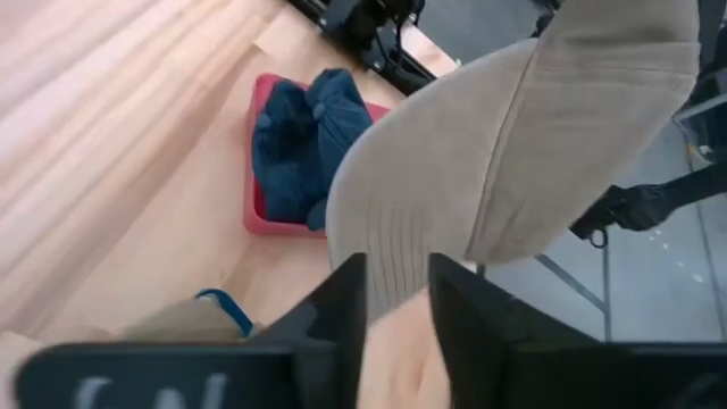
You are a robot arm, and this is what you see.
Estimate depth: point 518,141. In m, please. 0.156 metres
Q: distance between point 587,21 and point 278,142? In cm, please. 31.9 centimetres
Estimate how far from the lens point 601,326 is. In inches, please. 87.7 inches
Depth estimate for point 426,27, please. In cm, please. 238.1 centimetres
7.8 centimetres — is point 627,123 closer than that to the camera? no
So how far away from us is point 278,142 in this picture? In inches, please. 15.9 inches
